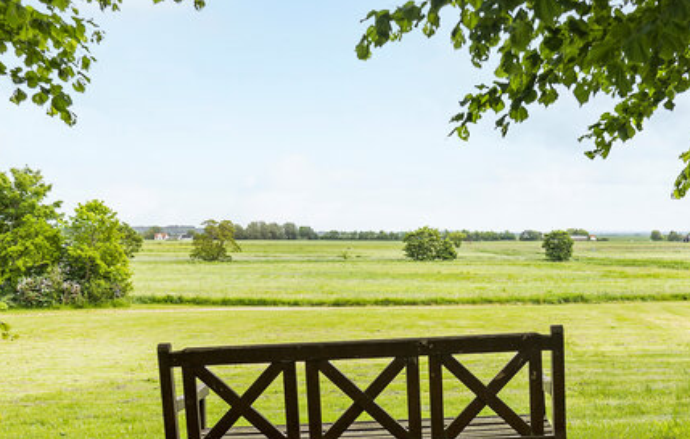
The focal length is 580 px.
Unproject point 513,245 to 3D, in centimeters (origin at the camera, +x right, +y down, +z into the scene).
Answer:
(2301, 352, 7729)

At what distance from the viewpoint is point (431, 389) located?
3.67 meters

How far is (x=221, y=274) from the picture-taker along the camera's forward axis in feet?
147

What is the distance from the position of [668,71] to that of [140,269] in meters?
49.0

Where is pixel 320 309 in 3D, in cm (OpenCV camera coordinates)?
(-107, 416, 2673)

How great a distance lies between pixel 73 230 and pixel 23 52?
2831 centimetres

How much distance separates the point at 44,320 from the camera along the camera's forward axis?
76.5 feet

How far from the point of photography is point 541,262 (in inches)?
2093

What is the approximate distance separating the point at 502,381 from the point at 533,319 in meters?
19.3

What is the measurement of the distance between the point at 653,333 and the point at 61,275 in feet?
89.1

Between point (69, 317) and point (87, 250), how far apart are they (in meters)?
6.50

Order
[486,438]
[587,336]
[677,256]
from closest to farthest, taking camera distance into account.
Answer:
[486,438] < [587,336] < [677,256]

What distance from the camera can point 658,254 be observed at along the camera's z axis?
53.5 meters

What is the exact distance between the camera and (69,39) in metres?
5.26

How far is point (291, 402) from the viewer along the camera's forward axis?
147 inches

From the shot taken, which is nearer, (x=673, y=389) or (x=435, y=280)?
(x=673, y=389)

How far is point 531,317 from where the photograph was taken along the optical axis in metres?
22.3

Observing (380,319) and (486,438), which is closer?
(486,438)

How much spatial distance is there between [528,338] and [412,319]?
18.0 meters

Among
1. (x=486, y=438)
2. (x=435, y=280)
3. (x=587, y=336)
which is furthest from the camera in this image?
(x=435, y=280)

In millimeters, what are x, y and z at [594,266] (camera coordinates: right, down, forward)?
(21553, 4029, 48389)

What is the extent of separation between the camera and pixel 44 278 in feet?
100

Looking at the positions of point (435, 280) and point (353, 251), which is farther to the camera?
point (353, 251)
